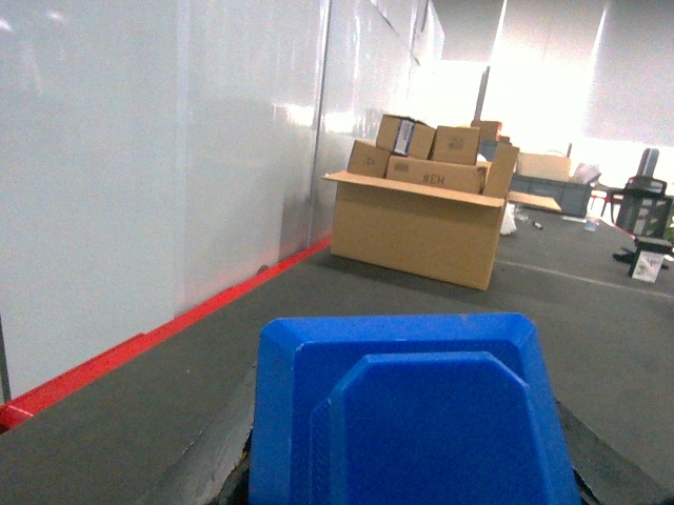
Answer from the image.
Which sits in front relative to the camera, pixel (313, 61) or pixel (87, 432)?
pixel (87, 432)

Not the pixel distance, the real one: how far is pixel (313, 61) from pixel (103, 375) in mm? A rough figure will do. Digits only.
921

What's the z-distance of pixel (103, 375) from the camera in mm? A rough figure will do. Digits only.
600

